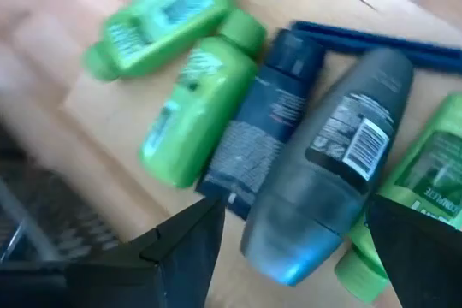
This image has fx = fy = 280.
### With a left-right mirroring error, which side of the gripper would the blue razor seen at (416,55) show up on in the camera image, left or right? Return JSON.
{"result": "left"}

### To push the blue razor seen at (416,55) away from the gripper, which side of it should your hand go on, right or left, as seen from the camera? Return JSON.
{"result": "left"}

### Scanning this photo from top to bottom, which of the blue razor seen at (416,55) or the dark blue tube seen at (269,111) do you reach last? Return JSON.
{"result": "the dark blue tube"}

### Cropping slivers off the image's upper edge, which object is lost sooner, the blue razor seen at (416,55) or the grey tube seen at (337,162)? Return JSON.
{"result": "the blue razor"}

